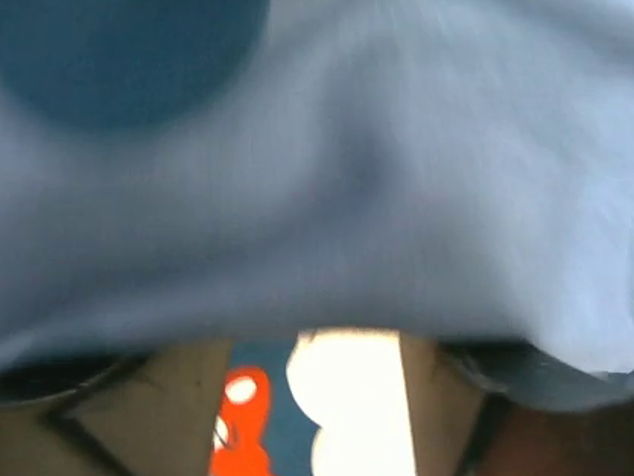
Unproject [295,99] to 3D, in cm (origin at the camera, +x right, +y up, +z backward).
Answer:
(-0.4, 2.9, -12.3)

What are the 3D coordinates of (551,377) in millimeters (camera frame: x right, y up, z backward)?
(30, -18, -76)

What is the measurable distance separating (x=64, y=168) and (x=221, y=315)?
4.1cm

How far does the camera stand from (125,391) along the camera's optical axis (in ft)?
0.257

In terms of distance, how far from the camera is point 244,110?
0.120 metres

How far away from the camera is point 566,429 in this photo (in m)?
0.045

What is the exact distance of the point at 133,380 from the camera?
0.265 ft

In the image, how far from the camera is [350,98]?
126 millimetres

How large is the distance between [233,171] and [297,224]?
0.017 metres

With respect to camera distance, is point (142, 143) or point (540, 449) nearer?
point (540, 449)

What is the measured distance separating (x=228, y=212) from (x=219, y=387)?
4.1cm

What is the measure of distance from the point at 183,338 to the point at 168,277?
1.6 centimetres

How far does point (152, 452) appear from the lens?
0.089 meters

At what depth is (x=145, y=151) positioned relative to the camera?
0.370ft

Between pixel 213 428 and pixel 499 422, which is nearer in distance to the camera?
pixel 499 422

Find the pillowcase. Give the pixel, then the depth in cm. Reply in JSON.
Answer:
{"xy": [386, 133], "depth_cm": 12.9}

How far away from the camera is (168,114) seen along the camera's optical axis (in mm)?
114

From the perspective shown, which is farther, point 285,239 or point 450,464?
point 285,239
